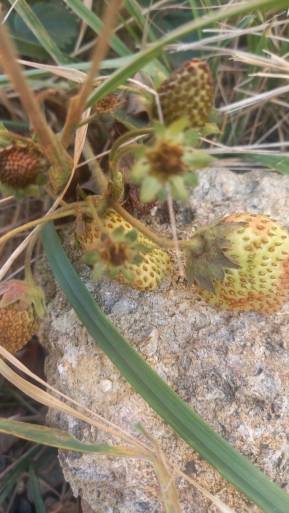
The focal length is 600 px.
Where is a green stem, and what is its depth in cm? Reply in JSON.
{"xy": [150, 233], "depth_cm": 15.0}
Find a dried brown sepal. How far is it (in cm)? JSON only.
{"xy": [210, 254], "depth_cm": 15.9}
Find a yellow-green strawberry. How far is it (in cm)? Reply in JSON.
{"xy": [140, 270], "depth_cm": 16.6}
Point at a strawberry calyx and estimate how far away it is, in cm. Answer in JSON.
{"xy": [168, 162], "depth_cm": 12.5}
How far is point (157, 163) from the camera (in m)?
0.126
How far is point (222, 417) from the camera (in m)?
0.162
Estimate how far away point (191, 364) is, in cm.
16.7
